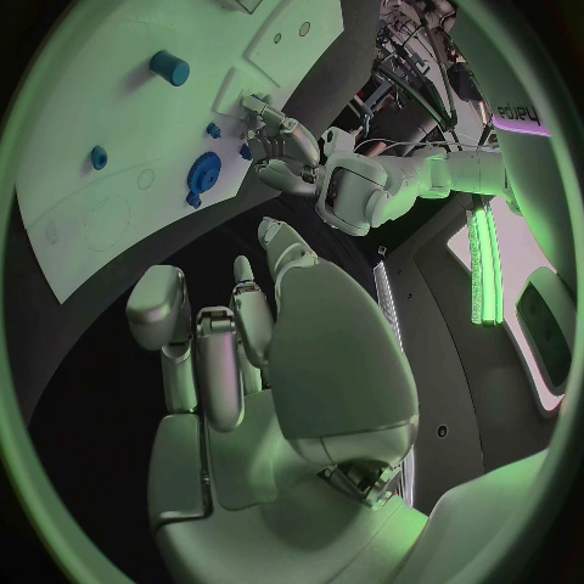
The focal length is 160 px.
- Given the surface at [159, 217] and the surface at [431, 224], return the one closer to the camera.
- The surface at [159, 217], it seems.
- Figure out whether the surface at [191, 198] or the surface at [378, 240] is nearer the camera.
- Pretty sure it's the surface at [191, 198].
- Guess how far the surface at [419, 298] is from the lens.
- Maybe 5.5 feet.
- Report the depth value at the surface at [399, 235].
- 8.5 feet or so.
- Find the distance between the surface at [410, 223] and the camera.
- About 7.9 feet from the camera.
